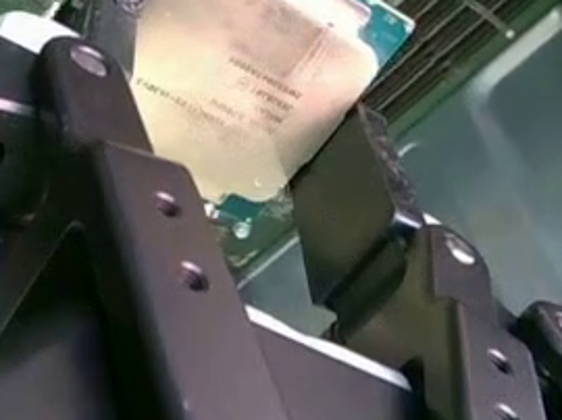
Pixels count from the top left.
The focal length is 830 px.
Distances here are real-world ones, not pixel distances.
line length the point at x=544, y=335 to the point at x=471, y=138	222 millimetres.
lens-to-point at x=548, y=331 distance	120 millimetres.
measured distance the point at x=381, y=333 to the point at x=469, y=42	240 millimetres.
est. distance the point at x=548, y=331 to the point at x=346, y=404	41 millimetres.
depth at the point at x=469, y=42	337 millimetres.
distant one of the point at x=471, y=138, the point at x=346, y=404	The point at x=471, y=138.
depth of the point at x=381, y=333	122 millimetres.
